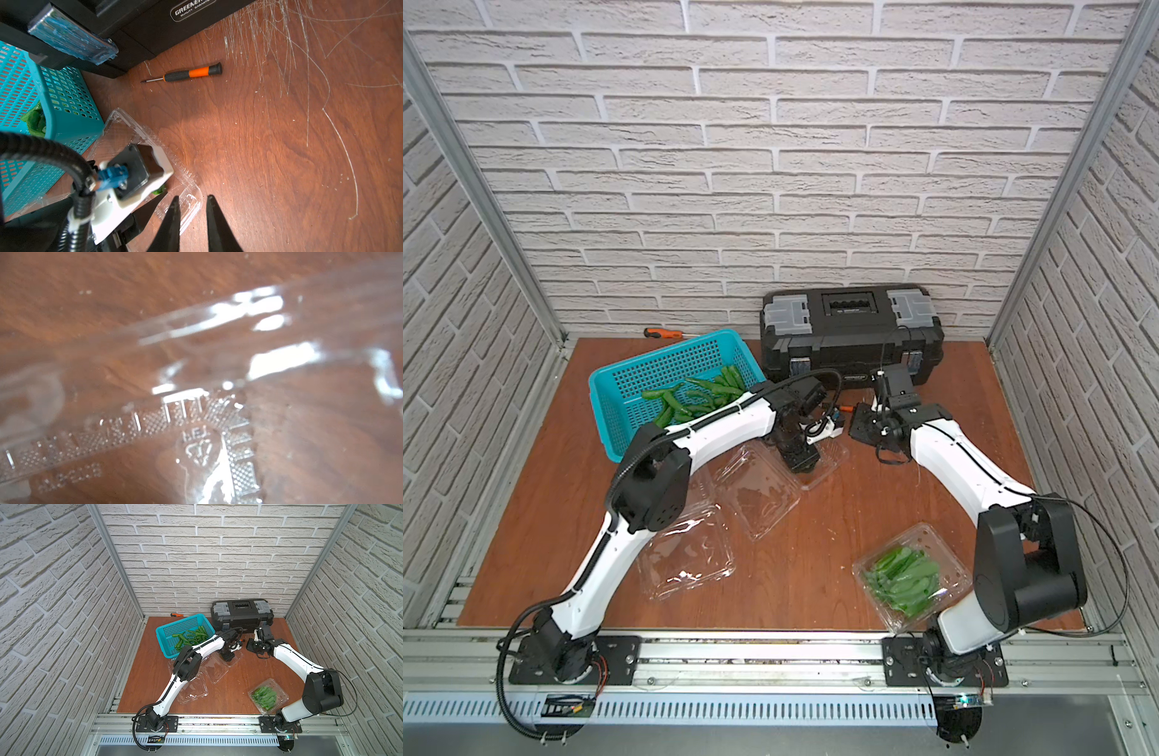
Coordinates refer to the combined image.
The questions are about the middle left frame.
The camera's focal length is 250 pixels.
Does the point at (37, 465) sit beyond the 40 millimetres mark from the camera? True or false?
true
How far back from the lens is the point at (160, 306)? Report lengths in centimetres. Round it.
about 9 centimetres
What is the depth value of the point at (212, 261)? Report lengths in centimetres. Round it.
about 9 centimetres
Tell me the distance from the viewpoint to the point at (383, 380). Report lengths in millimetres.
about 113 millimetres
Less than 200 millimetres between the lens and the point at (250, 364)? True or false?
true
